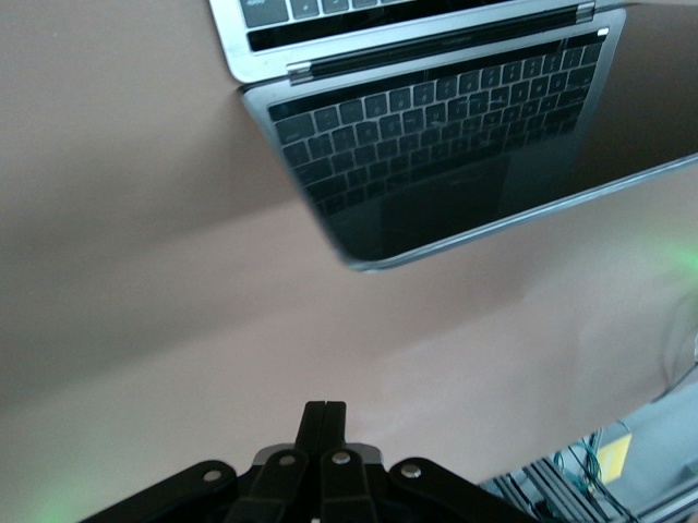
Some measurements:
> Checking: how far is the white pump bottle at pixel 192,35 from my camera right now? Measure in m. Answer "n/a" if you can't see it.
n/a
> Of the spot at 413,344 and the spot at 393,22, which has the smaller depth?
The spot at 393,22
> Where in the image do you see a laptop, and how far from the camera (in m)? Answer "n/a" if you can't see it.
458,153, 0.226 m
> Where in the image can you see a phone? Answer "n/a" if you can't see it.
n/a
